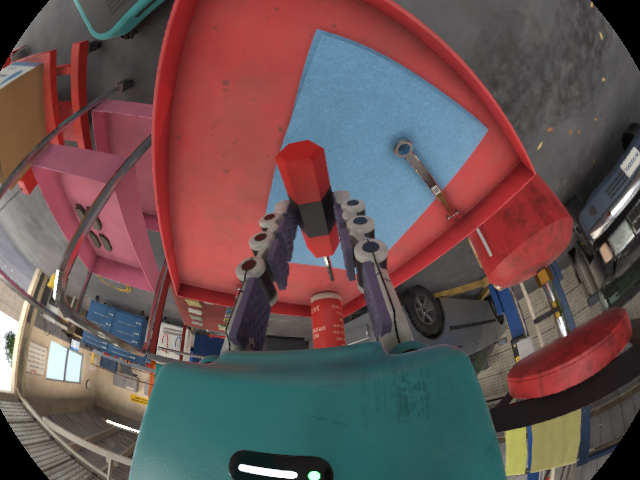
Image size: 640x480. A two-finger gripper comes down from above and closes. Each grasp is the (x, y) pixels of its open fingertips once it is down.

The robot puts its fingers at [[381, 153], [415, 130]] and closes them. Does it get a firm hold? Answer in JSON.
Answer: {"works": false, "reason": "off_balance"}

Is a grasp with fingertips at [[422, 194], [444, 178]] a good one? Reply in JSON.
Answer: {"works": true}

